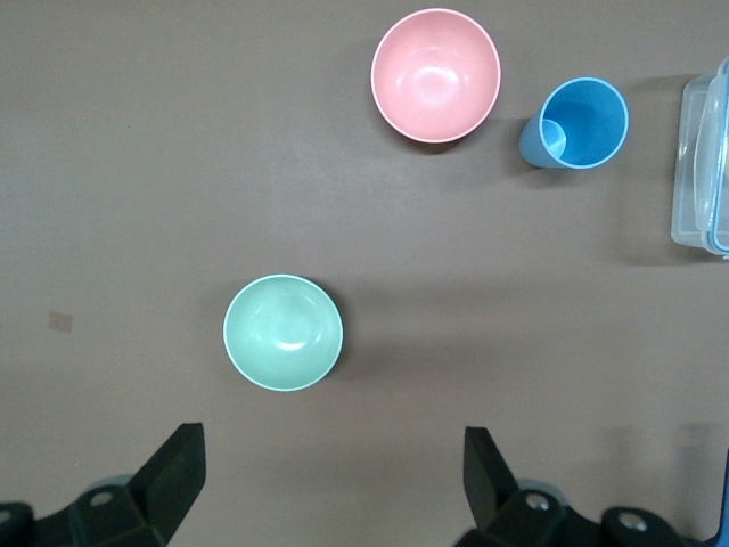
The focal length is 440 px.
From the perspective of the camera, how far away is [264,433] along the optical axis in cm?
57.2

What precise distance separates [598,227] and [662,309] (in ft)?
0.430

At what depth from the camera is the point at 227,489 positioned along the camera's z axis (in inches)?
22.92

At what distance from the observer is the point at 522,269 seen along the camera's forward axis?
21.08 inches

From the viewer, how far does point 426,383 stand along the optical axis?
0.557 m

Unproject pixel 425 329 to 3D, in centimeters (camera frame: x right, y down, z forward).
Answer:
(7.2, 6.8, 54.9)

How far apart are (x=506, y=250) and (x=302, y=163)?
0.267 meters

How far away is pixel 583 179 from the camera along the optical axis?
0.521m

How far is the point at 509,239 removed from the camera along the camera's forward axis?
532 mm

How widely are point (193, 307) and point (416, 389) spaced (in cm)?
30.0

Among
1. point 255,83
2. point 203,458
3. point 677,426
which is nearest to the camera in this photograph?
point 203,458

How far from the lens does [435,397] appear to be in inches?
21.99

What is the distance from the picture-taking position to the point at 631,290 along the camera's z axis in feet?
1.755

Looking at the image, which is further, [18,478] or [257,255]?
[18,478]

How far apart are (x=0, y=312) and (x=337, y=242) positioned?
1.453ft

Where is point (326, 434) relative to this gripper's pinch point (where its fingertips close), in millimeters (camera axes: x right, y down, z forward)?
(-42, 147, 406)

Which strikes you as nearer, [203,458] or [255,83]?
[203,458]

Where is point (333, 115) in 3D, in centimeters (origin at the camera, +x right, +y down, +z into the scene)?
(-4.0, -18.8, 52.0)

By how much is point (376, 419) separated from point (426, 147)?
0.344 m

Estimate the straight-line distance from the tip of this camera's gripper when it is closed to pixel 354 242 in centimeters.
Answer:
38.8

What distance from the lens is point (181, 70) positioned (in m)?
0.517

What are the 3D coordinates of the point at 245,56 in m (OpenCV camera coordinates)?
(-0.143, -0.257, 0.514)

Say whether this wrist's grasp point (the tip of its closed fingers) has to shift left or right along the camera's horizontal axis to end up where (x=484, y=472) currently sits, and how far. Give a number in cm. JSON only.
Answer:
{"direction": "right", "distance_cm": 4.3}

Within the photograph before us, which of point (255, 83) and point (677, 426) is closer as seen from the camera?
point (255, 83)

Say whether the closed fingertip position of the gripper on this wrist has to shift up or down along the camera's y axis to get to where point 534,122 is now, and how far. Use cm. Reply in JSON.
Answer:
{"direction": "up", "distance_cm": 21.5}

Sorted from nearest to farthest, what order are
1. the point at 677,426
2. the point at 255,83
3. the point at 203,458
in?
the point at 203,458 < the point at 255,83 < the point at 677,426

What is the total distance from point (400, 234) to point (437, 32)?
22.5cm
